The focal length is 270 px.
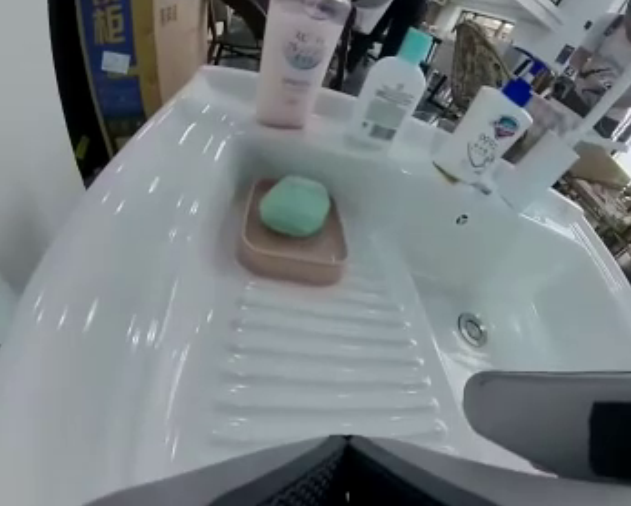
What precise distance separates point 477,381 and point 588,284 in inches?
19.40

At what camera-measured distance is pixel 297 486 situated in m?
0.060

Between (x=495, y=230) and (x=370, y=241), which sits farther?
(x=495, y=230)

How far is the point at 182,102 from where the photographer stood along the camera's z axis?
25.4 centimetres

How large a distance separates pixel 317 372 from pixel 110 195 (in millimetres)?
174

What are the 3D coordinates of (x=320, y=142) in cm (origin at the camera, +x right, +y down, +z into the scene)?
(0.5, -12.1, 29.8)

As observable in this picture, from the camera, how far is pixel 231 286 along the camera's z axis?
0.193m

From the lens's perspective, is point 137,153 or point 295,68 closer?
point 137,153

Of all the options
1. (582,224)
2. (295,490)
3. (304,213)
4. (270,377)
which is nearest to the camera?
(295,490)

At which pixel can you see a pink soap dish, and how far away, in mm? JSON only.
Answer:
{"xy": [291, 246], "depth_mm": 228}

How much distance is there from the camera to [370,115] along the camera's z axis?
0.295 metres

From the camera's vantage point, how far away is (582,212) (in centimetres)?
43.7

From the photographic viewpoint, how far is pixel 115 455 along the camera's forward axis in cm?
8.1

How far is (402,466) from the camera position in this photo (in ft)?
0.206

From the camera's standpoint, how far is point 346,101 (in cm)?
33.3

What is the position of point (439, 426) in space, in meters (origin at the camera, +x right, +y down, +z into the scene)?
(0.087, 0.122, 0.157)

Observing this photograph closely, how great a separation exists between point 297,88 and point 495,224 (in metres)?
0.319

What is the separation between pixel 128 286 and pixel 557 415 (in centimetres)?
19.1
